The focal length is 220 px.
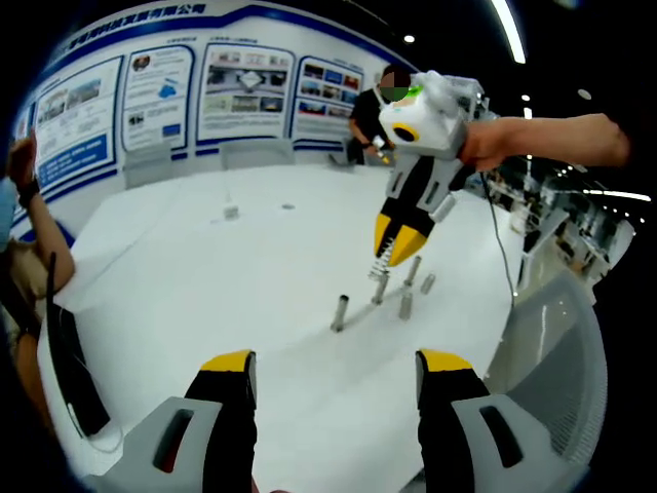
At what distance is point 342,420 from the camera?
171 mm

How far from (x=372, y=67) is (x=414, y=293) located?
3.175 meters

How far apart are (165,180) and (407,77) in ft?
6.649

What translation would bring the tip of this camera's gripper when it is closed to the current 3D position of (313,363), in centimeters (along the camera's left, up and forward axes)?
(2.5, -7.0, 11.3)

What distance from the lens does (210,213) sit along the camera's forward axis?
1.690 ft

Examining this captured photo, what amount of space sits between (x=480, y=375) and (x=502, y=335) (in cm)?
12.4

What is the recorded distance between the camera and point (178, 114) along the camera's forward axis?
1.287 m

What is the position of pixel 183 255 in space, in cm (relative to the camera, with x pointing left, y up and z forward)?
(28.7, -0.7, 35.0)

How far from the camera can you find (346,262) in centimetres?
41.2

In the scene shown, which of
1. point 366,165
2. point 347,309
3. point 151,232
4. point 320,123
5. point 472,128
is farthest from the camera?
point 320,123

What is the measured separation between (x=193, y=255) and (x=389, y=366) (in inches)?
14.97

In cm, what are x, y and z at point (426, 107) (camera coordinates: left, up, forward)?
(-8.1, 12.4, 14.4)

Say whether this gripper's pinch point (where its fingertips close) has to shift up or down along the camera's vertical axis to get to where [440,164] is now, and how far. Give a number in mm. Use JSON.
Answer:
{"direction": "up", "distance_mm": 145}

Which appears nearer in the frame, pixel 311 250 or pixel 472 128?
pixel 472 128

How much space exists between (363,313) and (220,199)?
549 mm

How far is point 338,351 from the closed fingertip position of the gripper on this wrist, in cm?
14.5

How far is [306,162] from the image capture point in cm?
247.5

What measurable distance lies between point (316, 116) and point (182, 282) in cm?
250.4

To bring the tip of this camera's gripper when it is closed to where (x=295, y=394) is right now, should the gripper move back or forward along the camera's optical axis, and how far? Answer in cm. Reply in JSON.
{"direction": "forward", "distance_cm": 7.5}

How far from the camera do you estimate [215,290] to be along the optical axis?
0.297m

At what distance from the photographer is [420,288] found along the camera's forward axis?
0.372 m

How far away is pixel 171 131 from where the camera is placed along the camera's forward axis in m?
1.342

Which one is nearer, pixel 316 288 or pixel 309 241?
pixel 316 288

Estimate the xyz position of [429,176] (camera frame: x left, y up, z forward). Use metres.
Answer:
(-0.106, 0.082, 0.210)

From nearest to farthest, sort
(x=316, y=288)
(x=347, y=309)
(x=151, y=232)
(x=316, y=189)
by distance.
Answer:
(x=347, y=309) → (x=316, y=288) → (x=151, y=232) → (x=316, y=189)

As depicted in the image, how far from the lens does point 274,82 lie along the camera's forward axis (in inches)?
65.81
